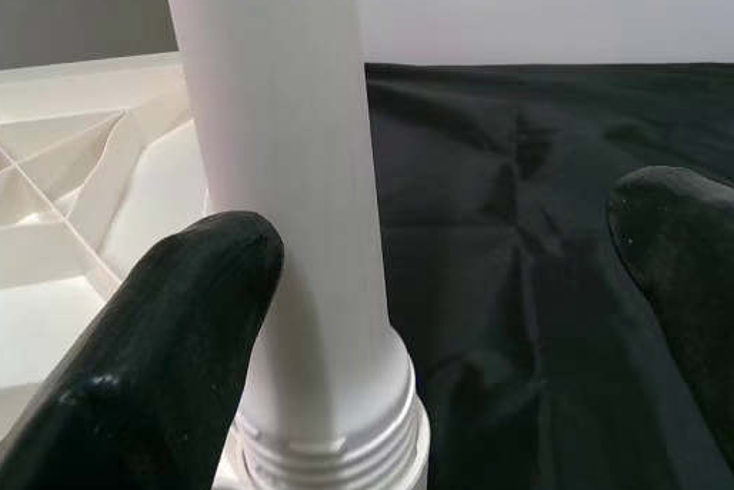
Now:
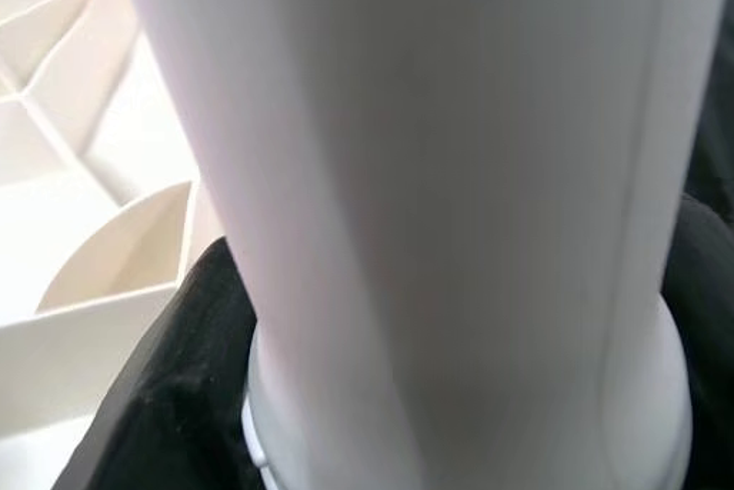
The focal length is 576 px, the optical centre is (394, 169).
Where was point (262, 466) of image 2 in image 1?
out of view
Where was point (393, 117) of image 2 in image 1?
[294, 400]
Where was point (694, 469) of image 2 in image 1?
out of view
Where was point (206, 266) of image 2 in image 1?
on the gripper
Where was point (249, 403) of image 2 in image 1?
out of view
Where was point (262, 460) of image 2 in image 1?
out of view
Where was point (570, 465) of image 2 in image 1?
out of view
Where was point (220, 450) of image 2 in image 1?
out of view
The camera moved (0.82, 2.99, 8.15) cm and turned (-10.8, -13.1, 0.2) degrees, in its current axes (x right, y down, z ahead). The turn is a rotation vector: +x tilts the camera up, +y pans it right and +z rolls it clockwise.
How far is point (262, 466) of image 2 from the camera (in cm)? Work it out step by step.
Same point in image 1: out of view, so can't triangulate
Depth by eye ≈ 6.0 cm
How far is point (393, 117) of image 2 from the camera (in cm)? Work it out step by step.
Same point in image 1: (294, 400)
Lens distortion: small
Without the rotation = (294, 400) rotated by (10.8, 13.1, -0.2) degrees = (429, 279)
Shift in y = 279 - 117 = 162 px
Pixels from centre = 279 - 169 = 110 px
Depth = (focal length · move down - pixels from centre · move ahead) / shift = (576 · 2.99 - 110 · 8.15) / 162 = (1722.24 - 896.5) / 162 = 825.74 / 162 = 5.1 cm
